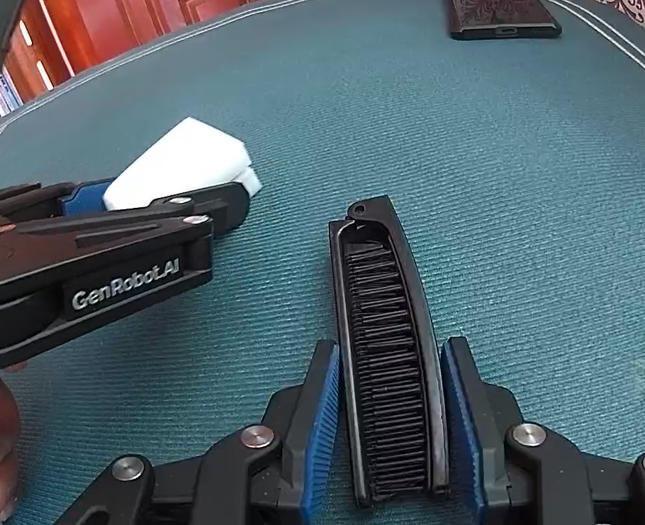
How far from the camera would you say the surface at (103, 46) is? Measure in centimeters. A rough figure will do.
Around 103 cm
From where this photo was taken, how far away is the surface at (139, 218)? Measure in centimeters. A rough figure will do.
Around 12 cm
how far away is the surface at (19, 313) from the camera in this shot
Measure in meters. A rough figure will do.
Around 0.08 m
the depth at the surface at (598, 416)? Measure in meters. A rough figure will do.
Around 0.10 m
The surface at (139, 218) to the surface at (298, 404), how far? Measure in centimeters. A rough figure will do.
Around 7 cm
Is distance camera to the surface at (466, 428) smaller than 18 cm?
Yes
